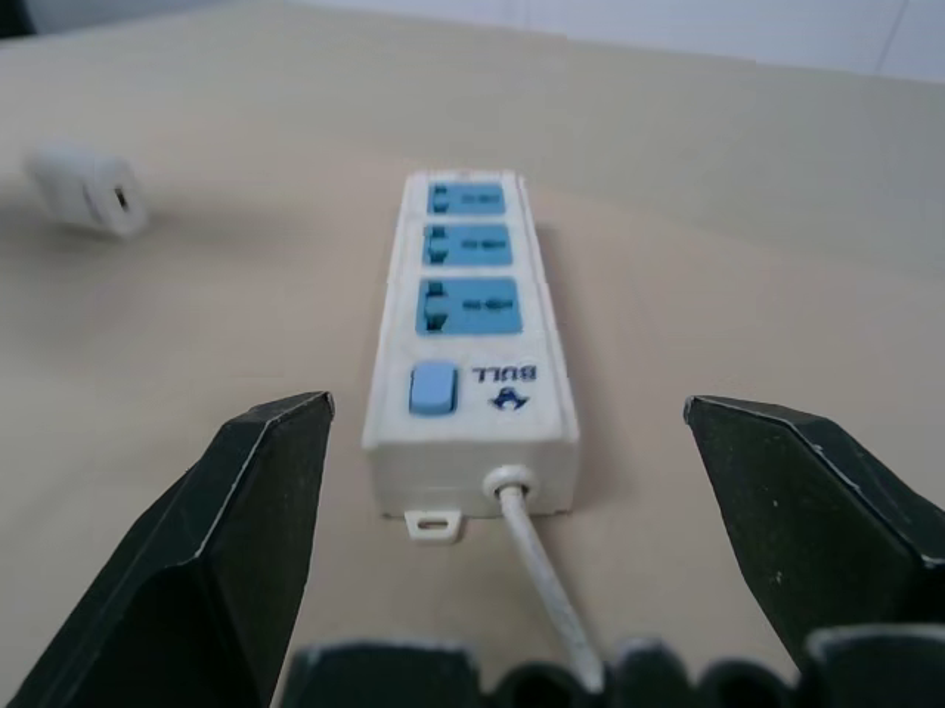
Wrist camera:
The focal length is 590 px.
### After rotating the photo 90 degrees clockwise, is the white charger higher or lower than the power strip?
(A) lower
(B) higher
B

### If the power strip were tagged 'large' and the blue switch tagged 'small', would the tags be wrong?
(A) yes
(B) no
B

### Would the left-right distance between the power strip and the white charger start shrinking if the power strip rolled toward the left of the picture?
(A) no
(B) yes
B

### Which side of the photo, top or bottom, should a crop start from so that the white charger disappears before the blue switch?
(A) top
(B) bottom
A

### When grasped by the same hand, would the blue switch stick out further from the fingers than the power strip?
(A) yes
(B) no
B

